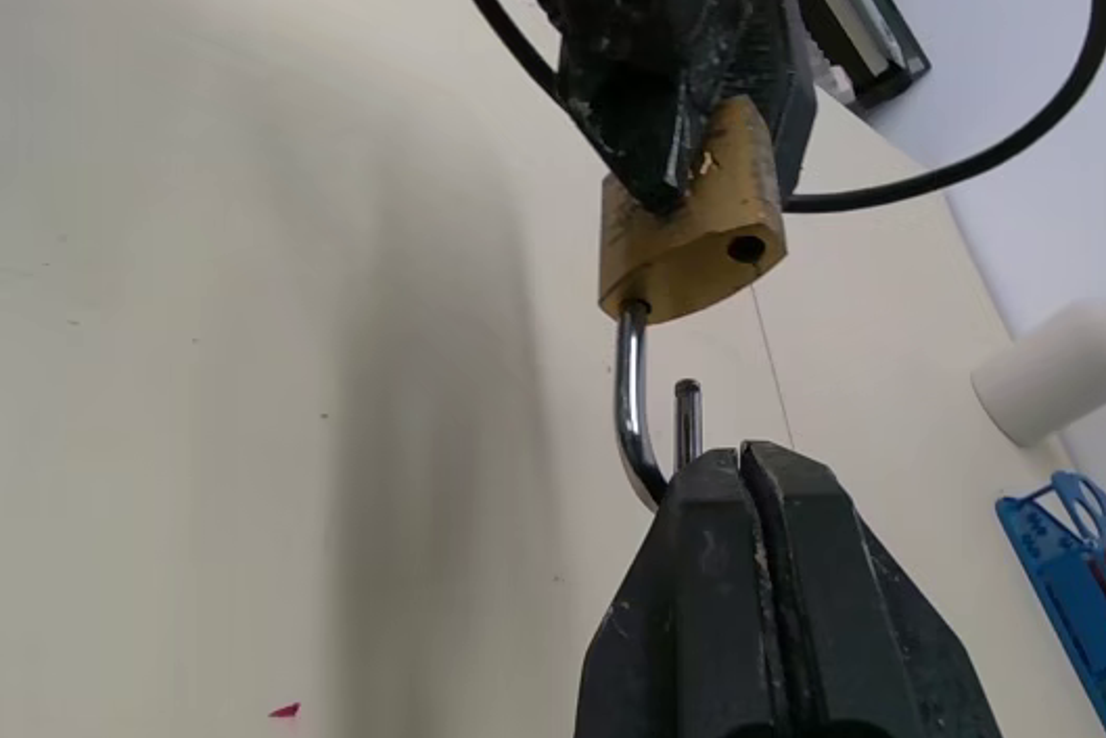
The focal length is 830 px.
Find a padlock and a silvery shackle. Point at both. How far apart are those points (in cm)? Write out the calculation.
Padlock: at (690, 233), depth ≈ 11.3 cm
Silvery shackle: at (632, 408), depth ≈ 11.9 cm
Difference across the image ≈ 2.6 cm
Depth difference = 11.9 - 11.3 = 0.6 cm
Total distance = sqrt(difference across the image^2 + depth difference^2) = sqrt(2.6^2 + 0.6^2) = 2.7 cm
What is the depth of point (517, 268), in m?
0.337
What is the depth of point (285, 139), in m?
0.293
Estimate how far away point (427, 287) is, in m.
0.298
